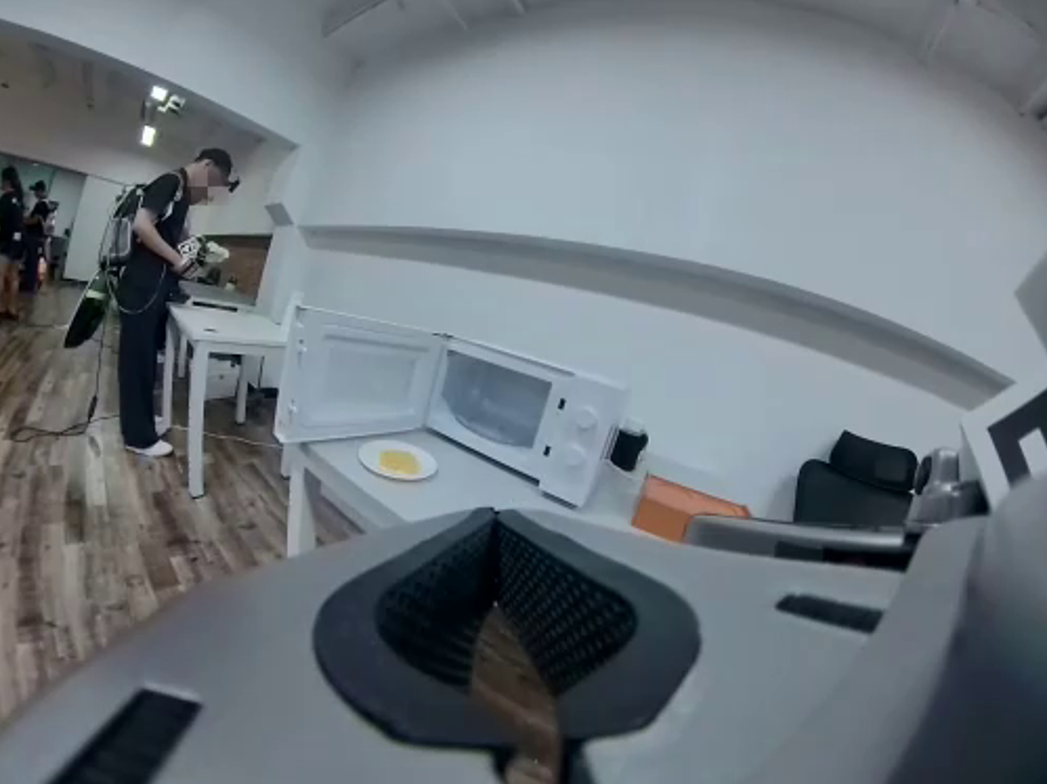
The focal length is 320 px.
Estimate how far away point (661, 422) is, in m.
1.18
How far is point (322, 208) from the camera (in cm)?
210.7
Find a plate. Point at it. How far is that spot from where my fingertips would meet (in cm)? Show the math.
Where the fingertips would meet: at (518, 507), depth ≈ 11.0 cm
Plate: at (397, 460), depth ≈ 59.0 cm
Forward = object depth - fingertip depth = 59.0 - 11.0 = 48.0 cm
Right of the fingertips ≈ -20.0 cm
Down from the fingertips ≈ 14.0 cm
Distance = √(forward² + right² + down²) = √(48.0² + (-20.0)² + 14.0²) = 53.9 cm
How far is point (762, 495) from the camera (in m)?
0.96
